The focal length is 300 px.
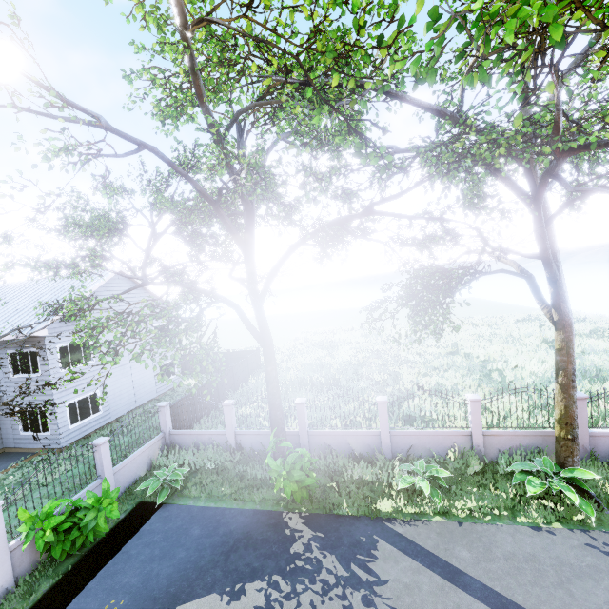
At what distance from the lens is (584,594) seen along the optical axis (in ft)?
21.6

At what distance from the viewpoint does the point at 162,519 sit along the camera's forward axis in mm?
10219

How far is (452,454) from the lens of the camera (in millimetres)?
11484

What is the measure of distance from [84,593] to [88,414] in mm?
11015

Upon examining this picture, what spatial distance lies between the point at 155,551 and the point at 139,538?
970 mm

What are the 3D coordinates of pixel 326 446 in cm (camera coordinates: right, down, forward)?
(92, 584, 1251)

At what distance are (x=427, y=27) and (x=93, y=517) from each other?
12.2 m

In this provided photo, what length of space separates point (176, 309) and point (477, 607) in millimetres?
10058

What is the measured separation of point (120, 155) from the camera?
8609mm

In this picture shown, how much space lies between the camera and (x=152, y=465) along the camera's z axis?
13102 mm

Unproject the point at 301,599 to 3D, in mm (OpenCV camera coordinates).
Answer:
(-78, 6884, 7117)

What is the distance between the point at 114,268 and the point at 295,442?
618 inches

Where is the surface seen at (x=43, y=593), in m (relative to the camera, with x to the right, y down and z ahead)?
(-6.80, 7.51, 7.92)

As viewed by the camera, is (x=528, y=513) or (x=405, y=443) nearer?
(x=528, y=513)

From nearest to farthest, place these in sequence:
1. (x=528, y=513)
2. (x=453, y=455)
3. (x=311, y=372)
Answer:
1. (x=528, y=513)
2. (x=453, y=455)
3. (x=311, y=372)

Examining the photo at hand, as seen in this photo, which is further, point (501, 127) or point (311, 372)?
point (311, 372)

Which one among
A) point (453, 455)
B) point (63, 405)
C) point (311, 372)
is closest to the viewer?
point (453, 455)

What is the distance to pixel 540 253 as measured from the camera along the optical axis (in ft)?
29.2

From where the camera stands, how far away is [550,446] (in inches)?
426

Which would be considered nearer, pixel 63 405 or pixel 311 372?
pixel 63 405

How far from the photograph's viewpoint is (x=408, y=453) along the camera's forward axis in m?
11.9

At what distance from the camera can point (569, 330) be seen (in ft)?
30.6

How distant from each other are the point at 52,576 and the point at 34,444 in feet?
32.6
